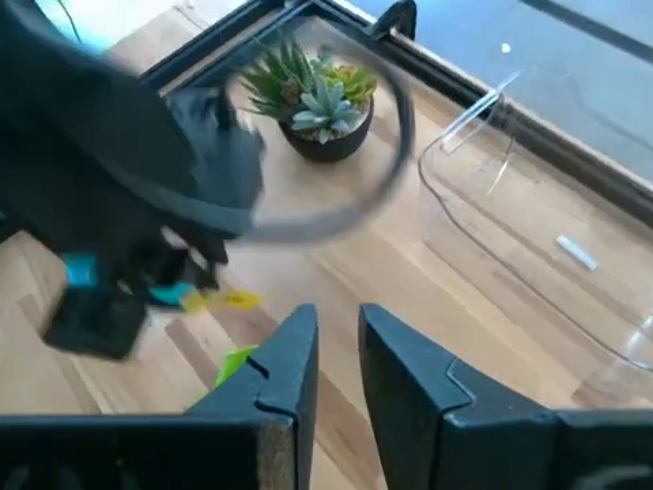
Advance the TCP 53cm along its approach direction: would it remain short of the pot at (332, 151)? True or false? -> false
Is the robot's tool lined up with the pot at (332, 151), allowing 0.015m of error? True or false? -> false
